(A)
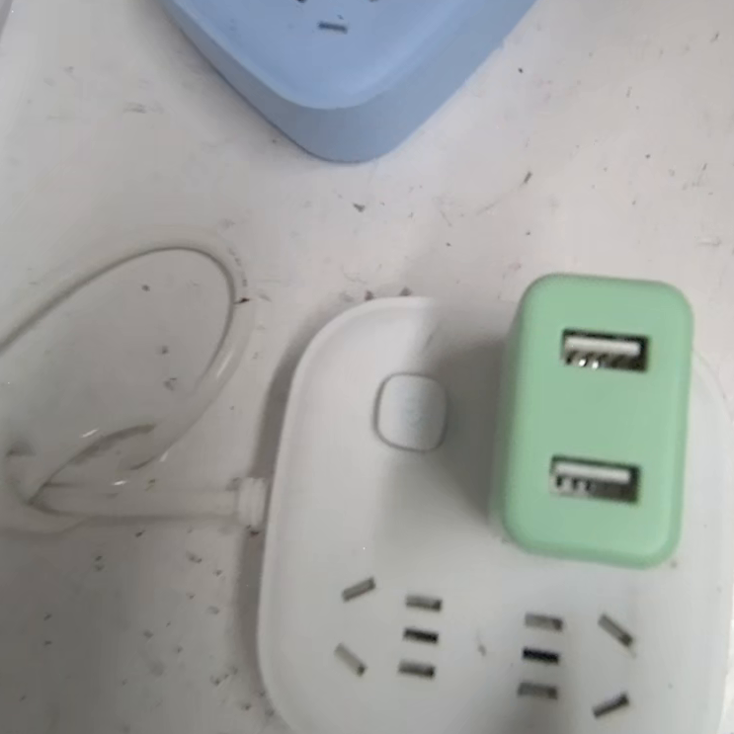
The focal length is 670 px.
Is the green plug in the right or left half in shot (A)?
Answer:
right
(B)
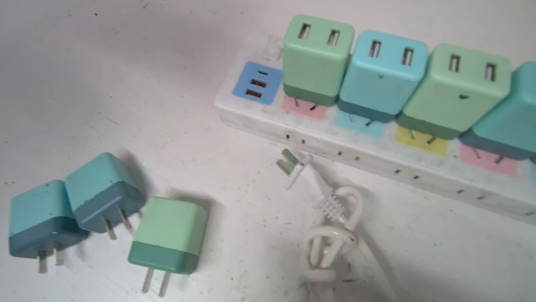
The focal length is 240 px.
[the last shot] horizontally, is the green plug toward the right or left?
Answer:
left
